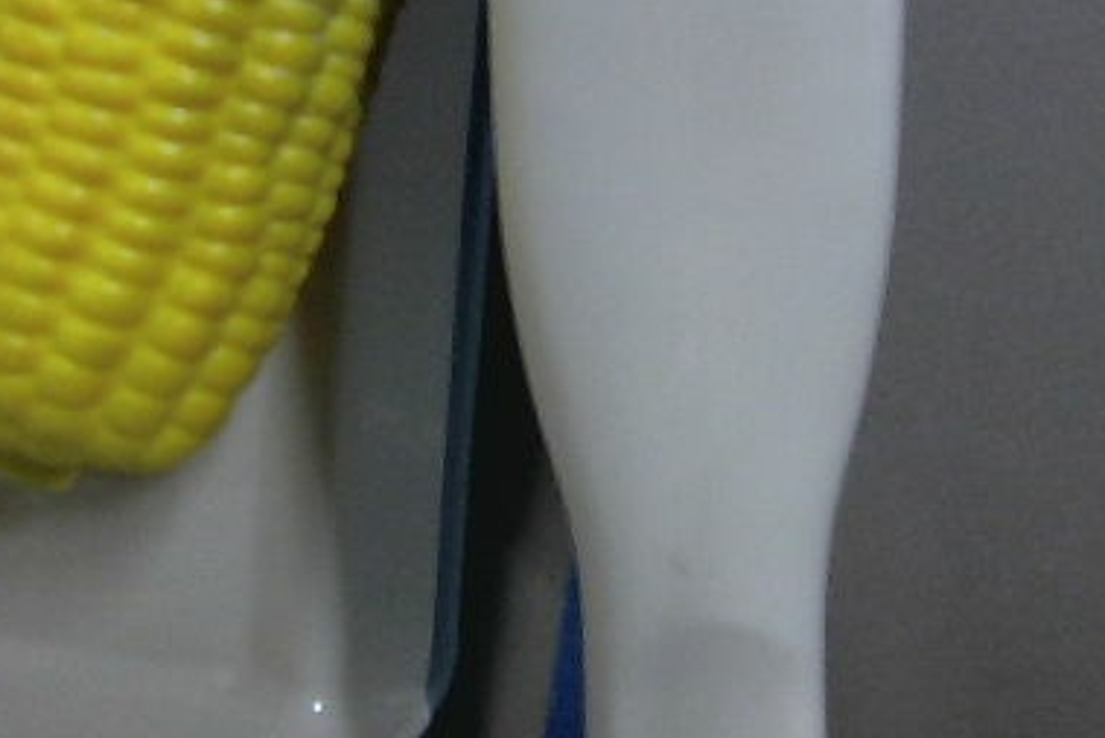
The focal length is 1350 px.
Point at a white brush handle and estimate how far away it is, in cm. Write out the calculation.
Pixel: (698, 62)
Edges: (500, 177), (896, 177)
Span in pixels = 896 − 500 = 396 px
Actual span ≈ 3.7 cm
Distance = focal length × actual span / span in pixels = 1350 × 3.7 / 396 = 12.6 cm
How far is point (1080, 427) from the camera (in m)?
0.204
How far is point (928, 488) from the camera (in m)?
0.204
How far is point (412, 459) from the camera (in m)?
0.197
